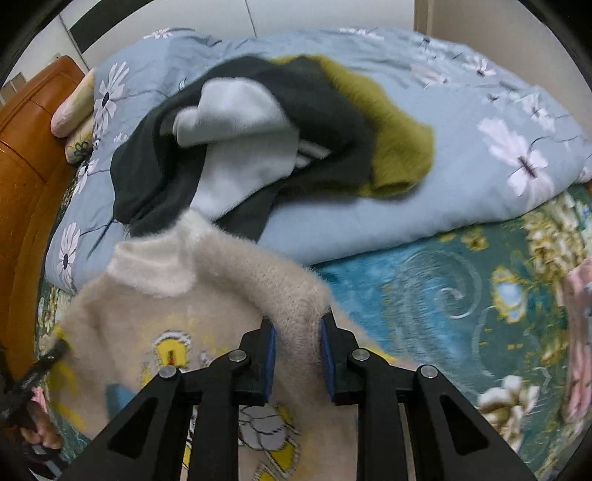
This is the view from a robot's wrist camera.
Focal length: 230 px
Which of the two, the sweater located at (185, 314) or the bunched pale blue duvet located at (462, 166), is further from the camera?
bunched pale blue duvet
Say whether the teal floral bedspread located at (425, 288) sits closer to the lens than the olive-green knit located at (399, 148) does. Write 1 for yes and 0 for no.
0
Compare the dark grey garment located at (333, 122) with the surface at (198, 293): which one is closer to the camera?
surface at (198, 293)
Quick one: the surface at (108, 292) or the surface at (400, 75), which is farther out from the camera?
surface at (400, 75)
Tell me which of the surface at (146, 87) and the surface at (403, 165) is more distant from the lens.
surface at (146, 87)
